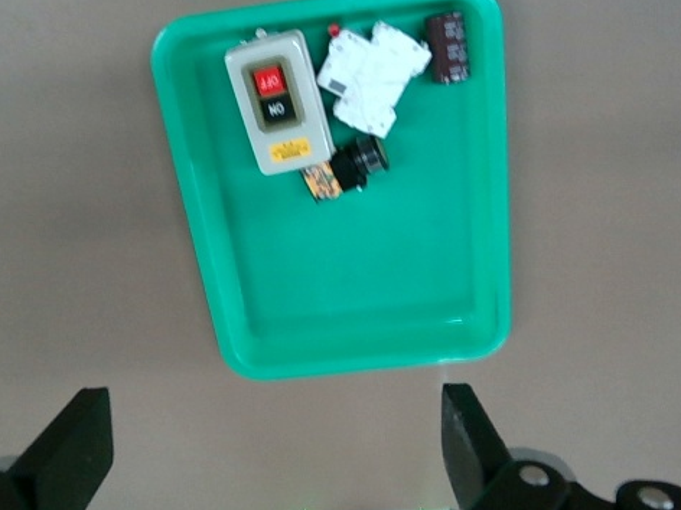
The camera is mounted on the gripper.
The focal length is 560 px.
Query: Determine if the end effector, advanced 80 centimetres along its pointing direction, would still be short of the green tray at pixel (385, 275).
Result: No
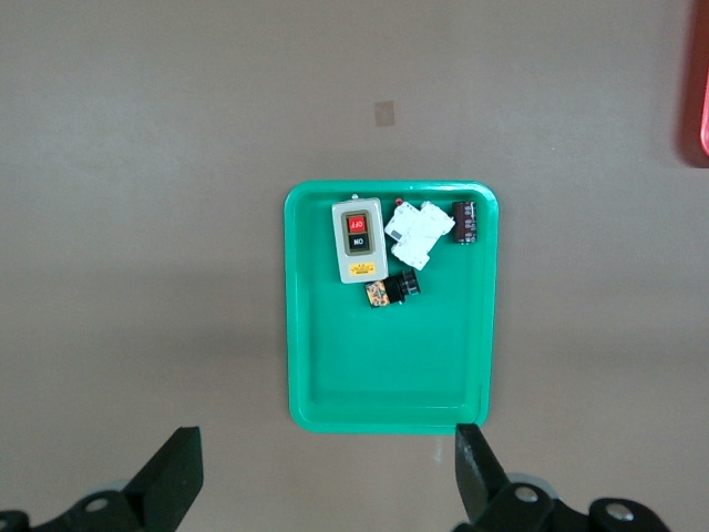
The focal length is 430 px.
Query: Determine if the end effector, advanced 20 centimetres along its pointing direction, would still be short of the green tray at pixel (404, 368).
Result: Yes
